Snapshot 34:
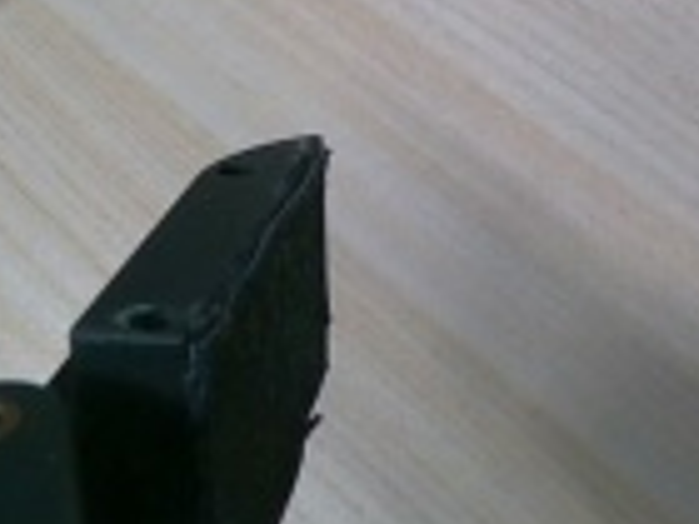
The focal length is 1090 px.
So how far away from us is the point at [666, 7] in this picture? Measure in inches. 5.3
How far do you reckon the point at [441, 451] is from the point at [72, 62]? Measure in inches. 3.2
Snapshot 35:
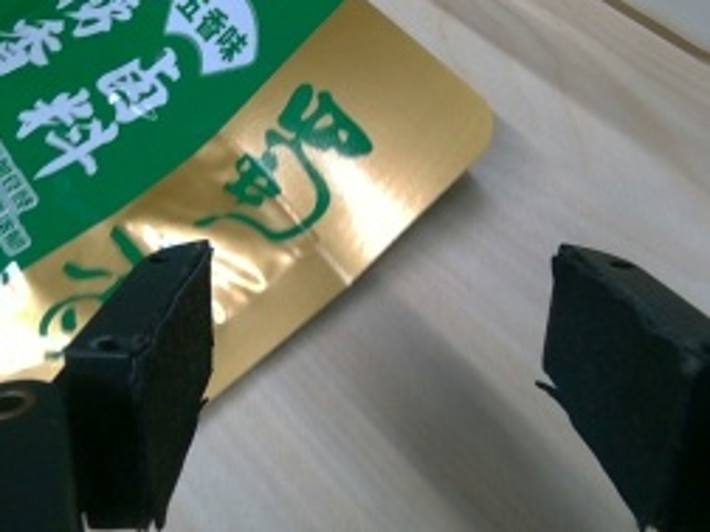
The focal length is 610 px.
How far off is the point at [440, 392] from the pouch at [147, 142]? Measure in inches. 4.1
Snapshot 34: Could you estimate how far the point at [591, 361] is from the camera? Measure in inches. 5.0
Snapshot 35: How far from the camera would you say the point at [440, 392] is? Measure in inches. 5.7
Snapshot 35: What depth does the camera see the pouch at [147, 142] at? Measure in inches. 6.6
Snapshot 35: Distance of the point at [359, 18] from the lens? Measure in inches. 6.5
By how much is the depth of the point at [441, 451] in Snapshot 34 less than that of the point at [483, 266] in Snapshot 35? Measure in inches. 0.8
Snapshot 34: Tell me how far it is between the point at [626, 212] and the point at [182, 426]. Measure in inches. 3.0
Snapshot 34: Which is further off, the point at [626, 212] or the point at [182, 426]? point at [626, 212]
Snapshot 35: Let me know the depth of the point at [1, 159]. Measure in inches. 6.6
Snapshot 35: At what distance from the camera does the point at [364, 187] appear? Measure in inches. 6.1
